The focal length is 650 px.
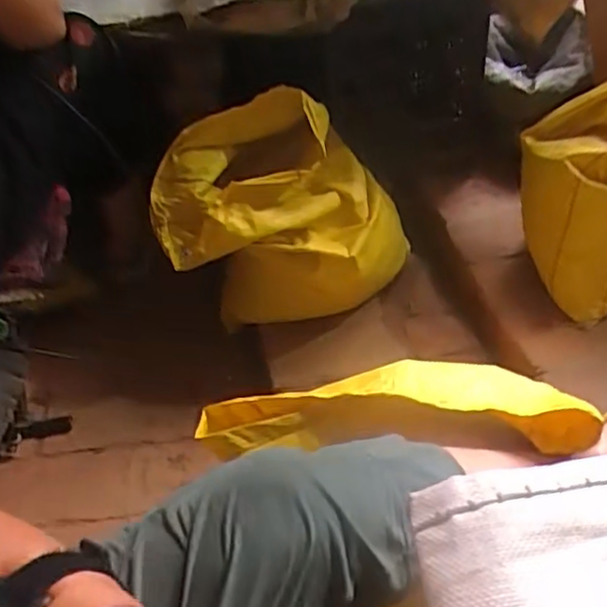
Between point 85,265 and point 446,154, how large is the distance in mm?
693

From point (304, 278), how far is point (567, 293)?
41.4 cm

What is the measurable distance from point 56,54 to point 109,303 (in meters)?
0.46

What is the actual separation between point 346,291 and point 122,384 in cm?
43.7

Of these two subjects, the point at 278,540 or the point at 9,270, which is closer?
the point at 278,540

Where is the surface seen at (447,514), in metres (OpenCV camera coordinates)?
(0.070, 0.102, 0.313)

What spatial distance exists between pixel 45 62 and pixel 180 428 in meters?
0.56

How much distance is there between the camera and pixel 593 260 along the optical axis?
0.99 metres

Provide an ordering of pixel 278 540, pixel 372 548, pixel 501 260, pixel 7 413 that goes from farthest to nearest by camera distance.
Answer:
pixel 501 260, pixel 7 413, pixel 372 548, pixel 278 540

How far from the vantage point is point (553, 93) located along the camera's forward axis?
4.177 feet

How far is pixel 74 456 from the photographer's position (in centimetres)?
100.1

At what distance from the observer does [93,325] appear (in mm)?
1191

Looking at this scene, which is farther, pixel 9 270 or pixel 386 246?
pixel 386 246

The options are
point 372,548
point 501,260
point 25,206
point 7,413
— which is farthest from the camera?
point 501,260

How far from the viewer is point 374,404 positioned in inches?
25.18

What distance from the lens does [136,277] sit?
3.829ft

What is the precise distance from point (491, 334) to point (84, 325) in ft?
2.35

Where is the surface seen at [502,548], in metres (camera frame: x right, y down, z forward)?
(0.091, 0.112, 0.296)

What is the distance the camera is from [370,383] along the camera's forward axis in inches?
25.91

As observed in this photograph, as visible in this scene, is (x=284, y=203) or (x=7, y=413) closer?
(x=7, y=413)

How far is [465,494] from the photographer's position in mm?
315

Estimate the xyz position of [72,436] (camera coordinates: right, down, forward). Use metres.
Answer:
(-0.361, 0.207, 1.015)

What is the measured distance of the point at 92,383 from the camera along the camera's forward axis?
112.3 cm
